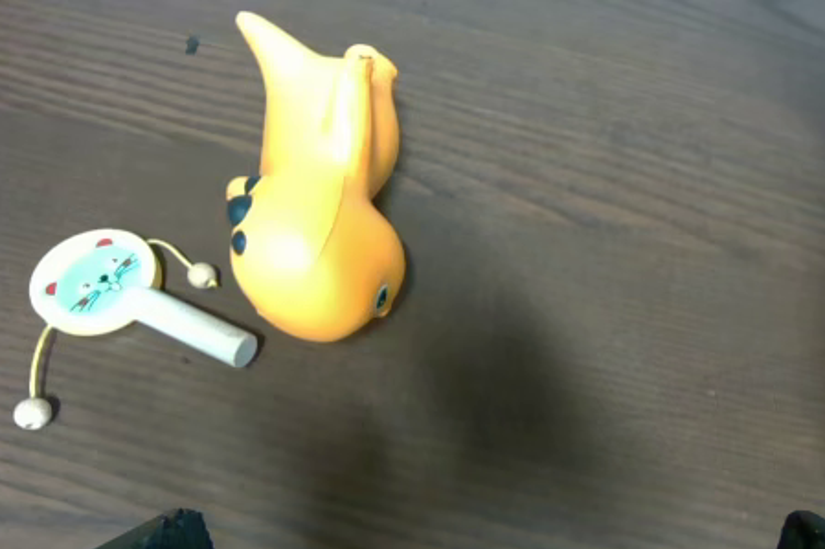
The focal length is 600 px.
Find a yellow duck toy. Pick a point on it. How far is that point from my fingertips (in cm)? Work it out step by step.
Where the fingertips would meet: at (477, 542), depth ≈ 9.5 cm
Yellow duck toy: at (318, 259), depth ≈ 21.4 cm
Ahead = object depth − fingertip depth = 21.4 − 9.5 = 11.9 cm
Right of the fingertips ≈ -5.8 cm
Down from the fingertips ≈ -5.9 cm
Distance = √(ahead² + right² + down²) = √(11.9² + (-5.8)² + (-5.9)²) = 14.5 cm
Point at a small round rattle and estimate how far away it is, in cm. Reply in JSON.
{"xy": [98, 292], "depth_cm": 25.2}
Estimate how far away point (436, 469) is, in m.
0.246
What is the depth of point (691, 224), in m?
0.325
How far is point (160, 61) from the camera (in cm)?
32.5
